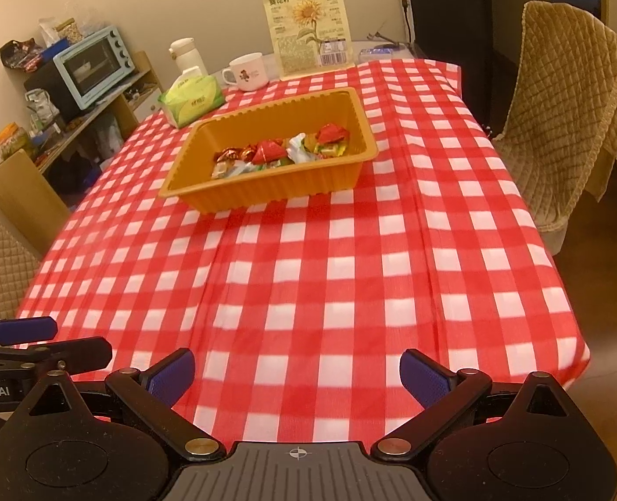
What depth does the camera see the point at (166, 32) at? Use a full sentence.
The camera sees the point at (166, 32) at a depth of 1.217 m.
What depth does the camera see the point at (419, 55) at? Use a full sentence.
The camera sees the point at (419, 55) at a depth of 0.742 m.
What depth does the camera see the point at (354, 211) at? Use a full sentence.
The camera sees the point at (354, 211) at a depth of 0.387 m.
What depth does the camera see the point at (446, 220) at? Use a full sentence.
The camera sees the point at (446, 220) at a depth of 0.348 m.
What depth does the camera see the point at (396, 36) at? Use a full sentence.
The camera sees the point at (396, 36) at a depth of 1.192 m.
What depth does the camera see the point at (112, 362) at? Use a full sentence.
The camera sees the point at (112, 362) at a depth of 0.316 m.
